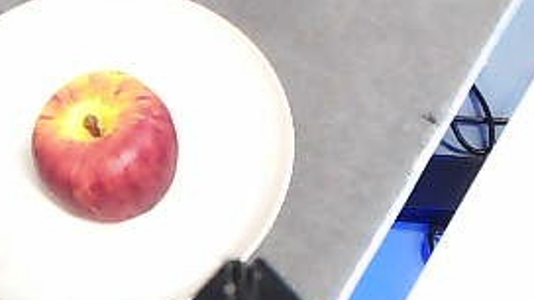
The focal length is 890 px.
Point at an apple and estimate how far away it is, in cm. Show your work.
Position in the image: (105, 136)
Edge pixels: (54, 94), (159, 199)
Apparent size = √((159 − 54)² + (199 − 94)²) = 148 px
Physical size ≈ 7.6 cm
Depth = focal length × physical size ÷ apparent size = 890 × 7.6 ÷ 148 = 45.7 cm
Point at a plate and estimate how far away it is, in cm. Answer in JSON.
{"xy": [40, 263], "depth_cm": 44.7}
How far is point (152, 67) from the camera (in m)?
0.51
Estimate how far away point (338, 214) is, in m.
0.47
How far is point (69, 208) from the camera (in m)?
0.46
